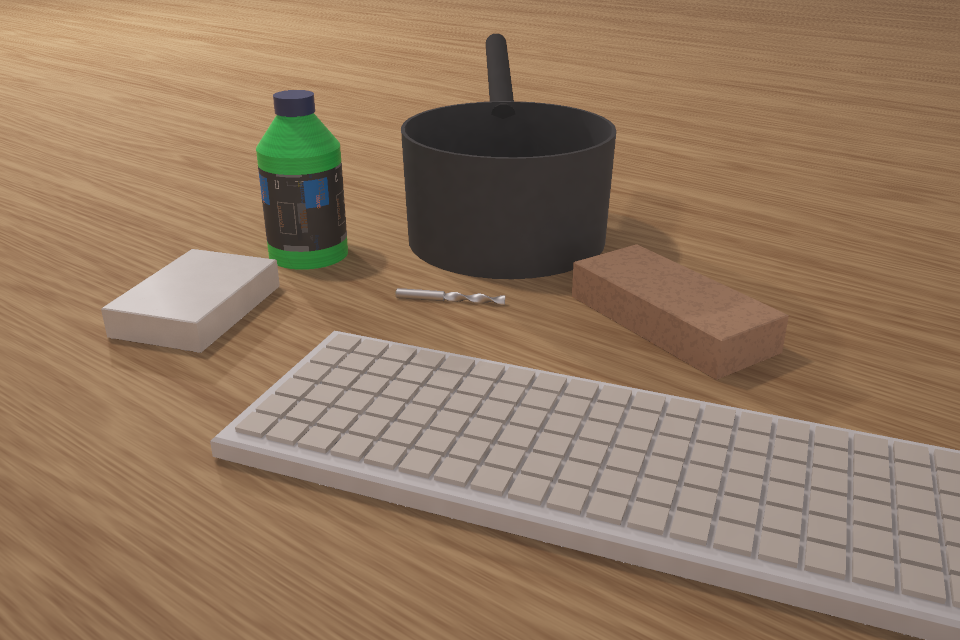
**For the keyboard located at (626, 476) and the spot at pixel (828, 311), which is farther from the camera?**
spot at pixel (828, 311)

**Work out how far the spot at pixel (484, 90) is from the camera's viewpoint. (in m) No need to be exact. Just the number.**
1.22

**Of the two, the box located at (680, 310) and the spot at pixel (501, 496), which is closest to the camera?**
spot at pixel (501, 496)

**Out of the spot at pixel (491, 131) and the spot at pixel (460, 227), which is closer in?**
spot at pixel (460, 227)

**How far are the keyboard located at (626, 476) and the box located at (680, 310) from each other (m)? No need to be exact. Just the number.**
0.17

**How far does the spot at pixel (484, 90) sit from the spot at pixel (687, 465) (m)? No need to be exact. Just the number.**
0.88

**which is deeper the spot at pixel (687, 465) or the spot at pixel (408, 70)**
spot at pixel (408, 70)

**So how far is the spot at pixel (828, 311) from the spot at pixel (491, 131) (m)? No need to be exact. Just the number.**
0.33

